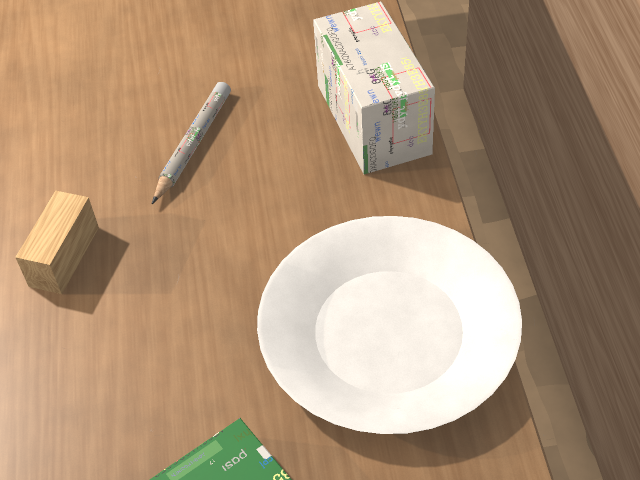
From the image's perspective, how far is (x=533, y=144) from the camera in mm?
1645

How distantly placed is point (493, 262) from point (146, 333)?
0.263 meters

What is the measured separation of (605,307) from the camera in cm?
141.7

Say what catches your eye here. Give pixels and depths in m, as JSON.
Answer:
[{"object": "marker", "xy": [191, 139], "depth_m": 0.895}, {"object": "box", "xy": [374, 87], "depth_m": 0.831}]

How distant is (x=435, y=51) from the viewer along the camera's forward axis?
2162 mm

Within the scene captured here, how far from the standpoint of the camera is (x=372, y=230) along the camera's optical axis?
0.817m

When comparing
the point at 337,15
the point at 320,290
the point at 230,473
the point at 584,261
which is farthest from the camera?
the point at 584,261

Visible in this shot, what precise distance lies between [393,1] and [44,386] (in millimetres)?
497

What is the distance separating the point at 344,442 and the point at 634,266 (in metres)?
0.675

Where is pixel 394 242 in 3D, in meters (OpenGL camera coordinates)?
(0.057, -0.002, -0.814)

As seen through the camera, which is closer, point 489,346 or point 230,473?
point 230,473

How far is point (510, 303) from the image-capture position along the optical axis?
76.4cm

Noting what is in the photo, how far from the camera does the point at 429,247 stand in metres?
0.808

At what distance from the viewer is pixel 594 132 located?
4.434 ft

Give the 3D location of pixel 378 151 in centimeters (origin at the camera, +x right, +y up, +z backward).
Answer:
(4.7, 7.2, -86.1)

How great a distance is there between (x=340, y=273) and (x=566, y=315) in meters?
0.886

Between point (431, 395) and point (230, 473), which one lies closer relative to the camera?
point (230, 473)

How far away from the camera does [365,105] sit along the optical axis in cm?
81.9
